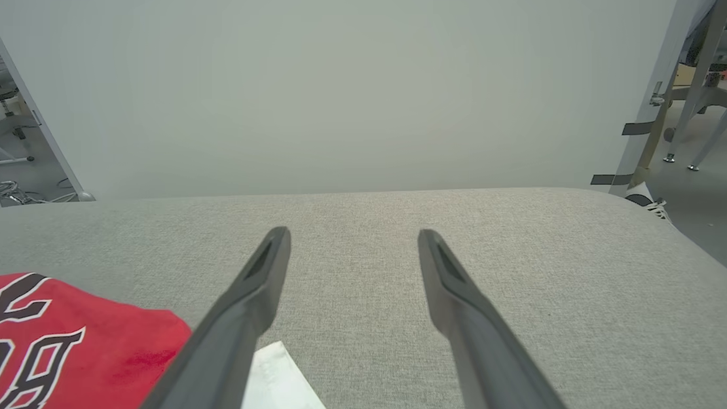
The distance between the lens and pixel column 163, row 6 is 0.511 metres.
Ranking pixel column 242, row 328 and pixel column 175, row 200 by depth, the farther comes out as pixel column 175, row 200.
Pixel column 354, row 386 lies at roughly 0.199 metres from the camera.
